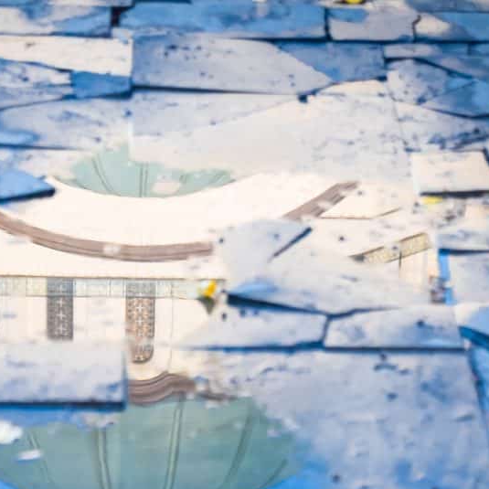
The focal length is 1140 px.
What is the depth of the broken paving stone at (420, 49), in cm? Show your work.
Edge pixels: (382, 51), (469, 51)
Actual span ≈ 38.5 cm
Span in the image = 469 - 382 = 87 px
Depth = focal length × actual span / span in the image = 1140 × 38.5 / 87 = 504.5 cm
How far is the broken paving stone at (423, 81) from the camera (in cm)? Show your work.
Edge pixels: (390, 63), (470, 83)
Actual span ≈ 34.2 cm
Span in the image = √((470 - 390)² + (83 - 63)²) = 82 px
Depth = focal length × actual span / span in the image = 1140 × 34.2 / 82 = 475.5 cm
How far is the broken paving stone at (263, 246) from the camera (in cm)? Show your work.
Edge pixels: (219, 260), (309, 227)
Actual span ≈ 31.4 cm
Span in the image = √((309 - 219)² + (260 - 227)²) = 96 px
Depth = focal length × actual span / span in the image = 1140 × 31.4 / 96 = 372.9 cm
